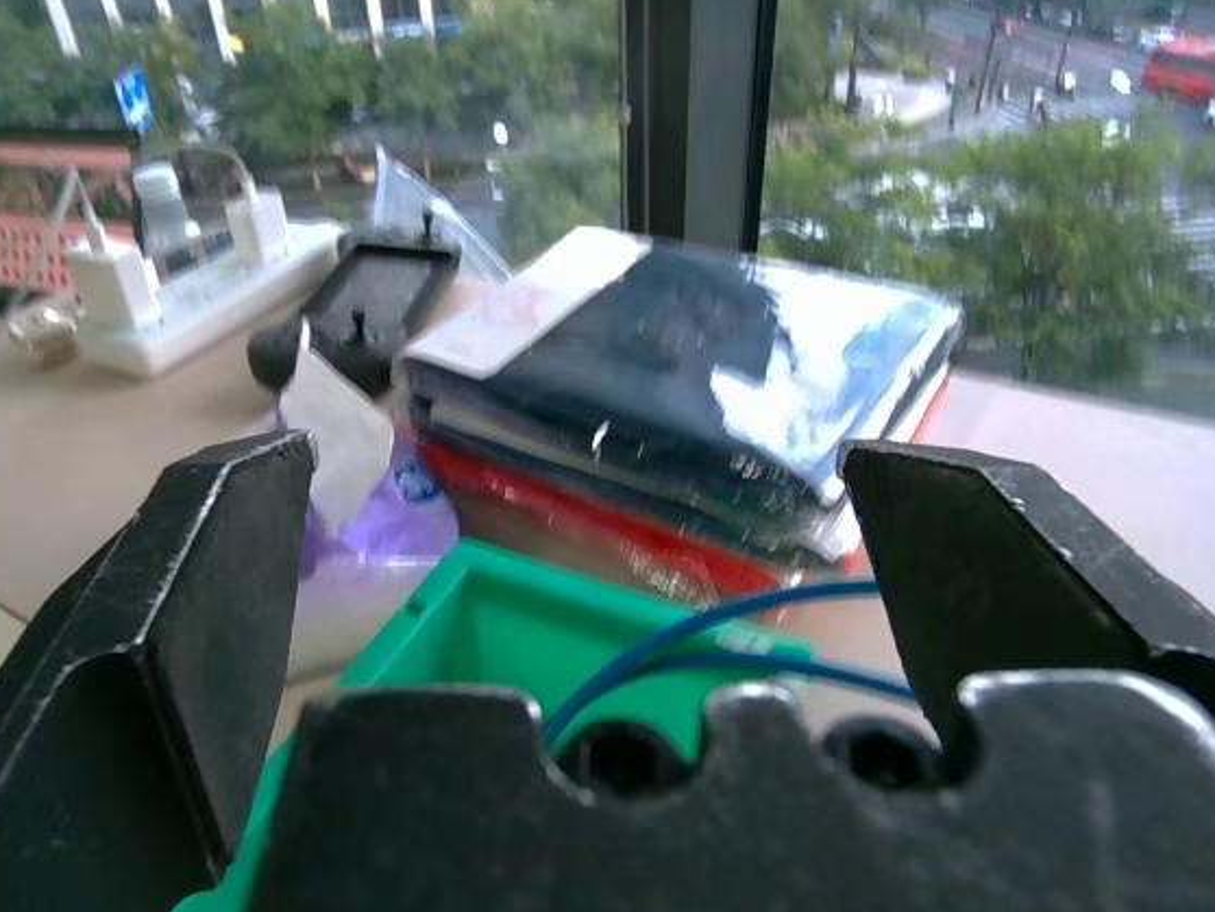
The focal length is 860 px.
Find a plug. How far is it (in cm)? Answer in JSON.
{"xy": [112, 279], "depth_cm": 62.1}
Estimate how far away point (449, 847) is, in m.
0.046
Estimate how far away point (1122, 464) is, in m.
0.443
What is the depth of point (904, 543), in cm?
8.8
